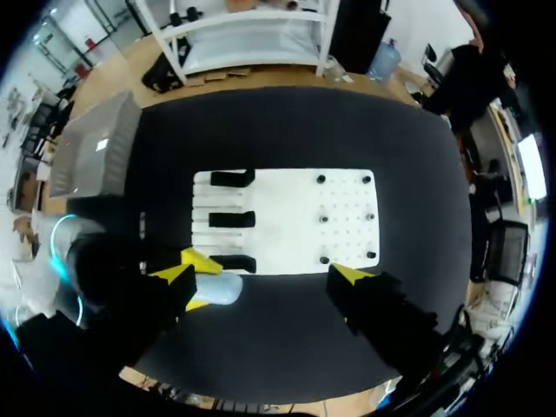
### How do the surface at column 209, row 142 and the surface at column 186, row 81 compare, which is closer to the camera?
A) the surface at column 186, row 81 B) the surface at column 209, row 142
B

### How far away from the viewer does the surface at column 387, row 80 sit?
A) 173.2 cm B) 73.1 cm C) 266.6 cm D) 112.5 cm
D

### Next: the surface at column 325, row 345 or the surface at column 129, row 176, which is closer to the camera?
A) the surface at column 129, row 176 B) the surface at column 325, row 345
B

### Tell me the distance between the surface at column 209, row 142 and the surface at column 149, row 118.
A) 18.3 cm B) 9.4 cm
A

